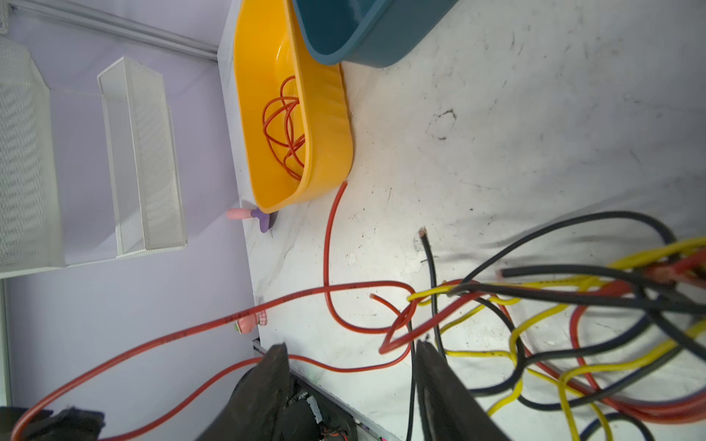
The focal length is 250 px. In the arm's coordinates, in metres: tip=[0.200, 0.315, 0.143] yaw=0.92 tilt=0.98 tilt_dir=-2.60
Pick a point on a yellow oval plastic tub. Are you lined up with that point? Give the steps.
Yellow oval plastic tub: pixel (273, 57)
Where the gripper would land if it went straight down: (494, 274)
Gap right in the picture ≈ -0.313 m
Gap up in the picture ≈ 0.222 m
Picture right, in the arm's axes = (cos(yaw), sin(yaw)) = (cos(0.92), sin(0.92)) = (0.606, 0.796)
Picture up, in the arm's axes = (-sin(yaw), cos(yaw)) = (-0.796, 0.606)
Move = gap right * picture right + gap up * picture up = -0.313 * (0.606, 0.796) + 0.222 * (-0.796, 0.606) = (-0.366, -0.115) m
Target = tip + move = (0.200, 0.315) + (-0.366, -0.115) = (-0.166, 0.200) m
Length of the move = sqrt((-0.366)^2 + (-0.115)^2) = 0.384 m
Lined up (within 0.02 m)? 0.384 >= 0.02, so no
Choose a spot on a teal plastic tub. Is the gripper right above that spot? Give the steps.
Teal plastic tub: pixel (368, 32)
Where the gripper would land if it went straight down: (494, 274)
Gap right in the picture ≈ -0.061 m
Gap up in the picture ≈ 0.147 m
Picture right, in the arm's axes = (cos(yaw), sin(yaw)) = (cos(0.92), sin(0.92)) = (0.606, 0.796)
Picture up, in the arm's axes = (-sin(yaw), cos(yaw)) = (-0.796, 0.606)
Move = gap right * picture right + gap up * picture up = -0.061 * (0.606, 0.796) + 0.147 * (-0.796, 0.606) = (-0.154, 0.041) m
Target = tip + move = (0.200, 0.315) + (-0.154, 0.041) = (0.046, 0.356) m
Length of the move = sqrt((-0.154)^2 + 0.041^2) = 0.159 m
Lined up (within 0.02 m)? 0.159 >= 0.02, so no
